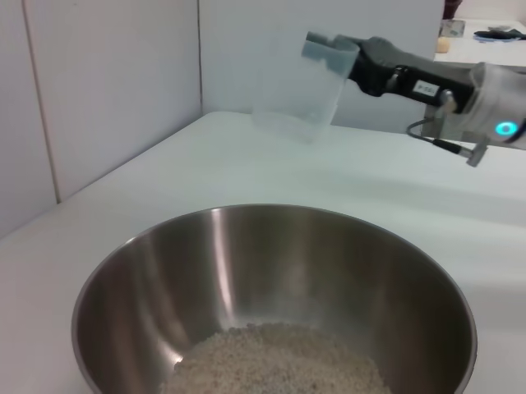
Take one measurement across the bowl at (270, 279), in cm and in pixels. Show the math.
Real span: about 22.1 cm
Edges: (77, 299), (465, 299)
Apparent span = 465 - 77 = 388 px
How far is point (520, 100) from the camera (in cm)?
44.9
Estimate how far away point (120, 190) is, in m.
0.607
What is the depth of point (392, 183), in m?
0.634
